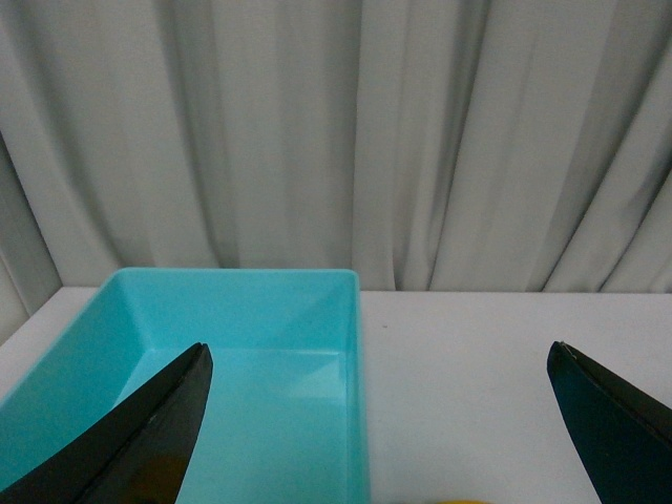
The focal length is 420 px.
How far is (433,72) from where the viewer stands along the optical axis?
407 millimetres

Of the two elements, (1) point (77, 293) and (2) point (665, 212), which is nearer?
(2) point (665, 212)

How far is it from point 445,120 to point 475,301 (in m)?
0.233

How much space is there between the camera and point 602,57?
392 millimetres

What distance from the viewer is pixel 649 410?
7.5 centimetres

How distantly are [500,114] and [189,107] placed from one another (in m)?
0.320

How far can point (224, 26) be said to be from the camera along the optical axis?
0.385 m

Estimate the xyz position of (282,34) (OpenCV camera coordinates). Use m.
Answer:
(-0.049, -0.209, 0.389)

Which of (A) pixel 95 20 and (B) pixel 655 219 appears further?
(B) pixel 655 219

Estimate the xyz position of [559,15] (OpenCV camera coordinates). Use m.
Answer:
(0.200, -0.217, 0.371)

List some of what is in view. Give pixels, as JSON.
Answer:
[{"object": "yellow beetle toy", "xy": [455, 502]}, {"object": "open teal box", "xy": [243, 307]}]

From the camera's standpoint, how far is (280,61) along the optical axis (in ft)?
1.315

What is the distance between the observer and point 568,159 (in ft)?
1.456

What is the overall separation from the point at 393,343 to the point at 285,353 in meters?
0.120

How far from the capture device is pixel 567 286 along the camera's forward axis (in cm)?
55.2

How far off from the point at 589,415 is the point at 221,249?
0.492m

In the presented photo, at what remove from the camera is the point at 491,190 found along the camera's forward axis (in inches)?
18.42

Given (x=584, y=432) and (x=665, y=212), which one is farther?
(x=665, y=212)
